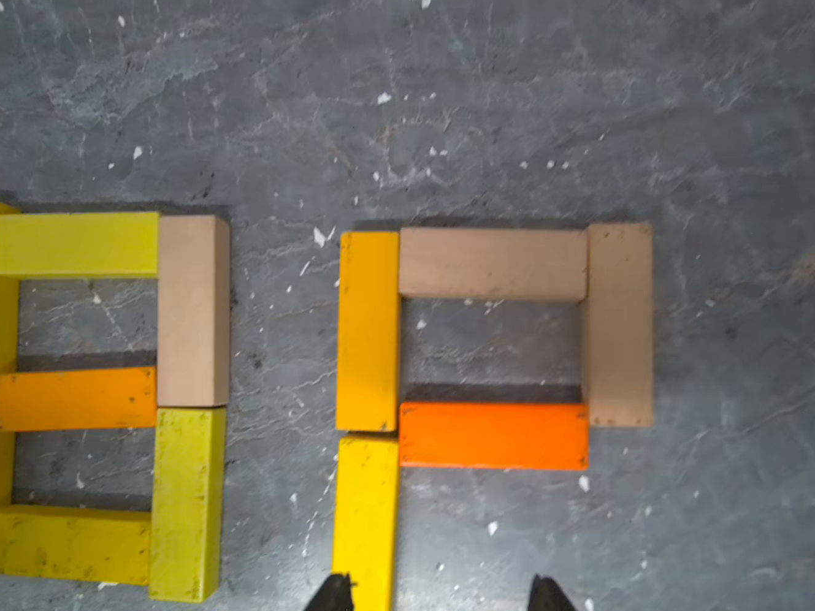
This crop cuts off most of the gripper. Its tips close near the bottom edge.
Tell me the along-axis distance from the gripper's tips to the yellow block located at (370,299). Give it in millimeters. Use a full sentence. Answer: Moving straight along its axis, the tool tip reaches the level of the yellow block located at (370,299) after 129 mm.
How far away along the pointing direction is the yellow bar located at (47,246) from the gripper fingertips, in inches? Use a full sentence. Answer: Counting only the direction the gripper points, the yellow bar located at (47,246) is ahead of the jaw tips by 5.8 in.
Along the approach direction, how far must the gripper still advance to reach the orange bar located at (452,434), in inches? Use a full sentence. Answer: The approach depth from the fingertips to the orange bar located at (452,434) is about 4.0 in.
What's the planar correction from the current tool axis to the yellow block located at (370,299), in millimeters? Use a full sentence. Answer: The sideways and vertical offset from the gripper's axis to the yellow block located at (370,299) is 38 mm to the left and 23 mm up.
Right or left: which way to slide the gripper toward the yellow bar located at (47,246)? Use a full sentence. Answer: Relative to the gripper, the yellow bar located at (47,246) is on the left.
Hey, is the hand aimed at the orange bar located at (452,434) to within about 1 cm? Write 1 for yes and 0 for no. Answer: 0
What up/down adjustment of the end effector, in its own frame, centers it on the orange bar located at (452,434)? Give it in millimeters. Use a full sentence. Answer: The up/down offset of the orange bar located at (452,434) from the tool axis, in the tool frame, is 32 mm down.
